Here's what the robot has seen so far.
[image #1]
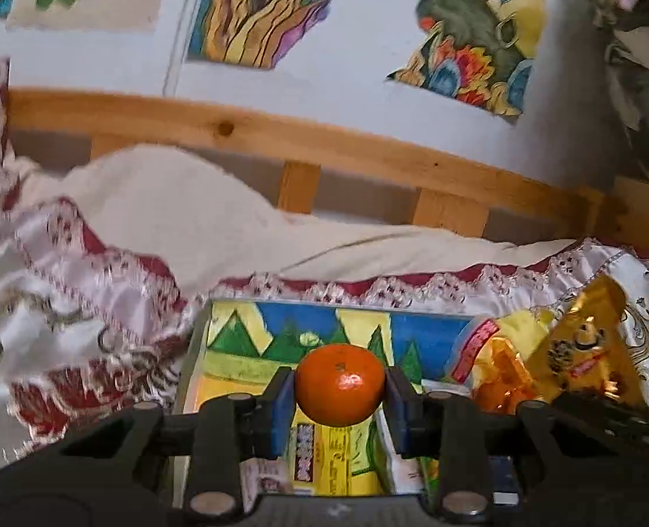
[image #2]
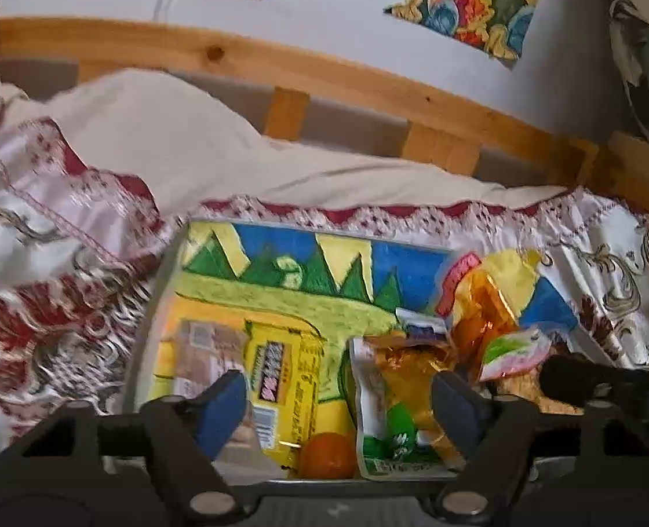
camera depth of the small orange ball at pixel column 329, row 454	20 centimeters.
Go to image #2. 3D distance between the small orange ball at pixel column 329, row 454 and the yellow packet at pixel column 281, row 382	7 centimeters.
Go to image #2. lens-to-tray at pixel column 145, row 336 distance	25 centimeters.
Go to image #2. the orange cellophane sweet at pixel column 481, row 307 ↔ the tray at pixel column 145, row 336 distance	24 centimeters.
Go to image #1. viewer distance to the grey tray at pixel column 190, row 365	31 centimeters.
